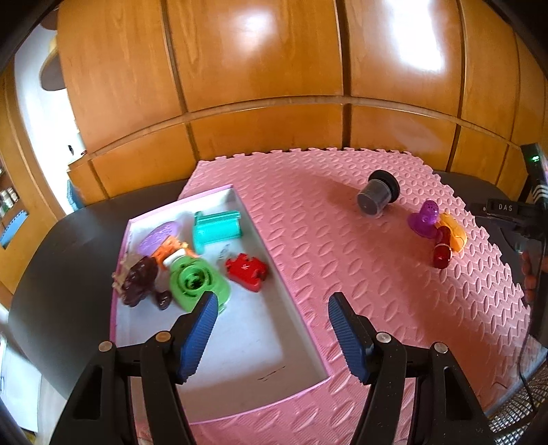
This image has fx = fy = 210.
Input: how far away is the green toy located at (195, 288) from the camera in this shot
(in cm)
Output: 18.6 cm
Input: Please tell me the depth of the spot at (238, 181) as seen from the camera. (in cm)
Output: 38.3 cm
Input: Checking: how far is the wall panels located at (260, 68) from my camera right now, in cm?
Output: 33.9 cm
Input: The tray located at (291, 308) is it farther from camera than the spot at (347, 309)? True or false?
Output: True
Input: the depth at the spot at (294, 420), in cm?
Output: 12.4 cm
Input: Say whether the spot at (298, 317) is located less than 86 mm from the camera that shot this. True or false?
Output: False
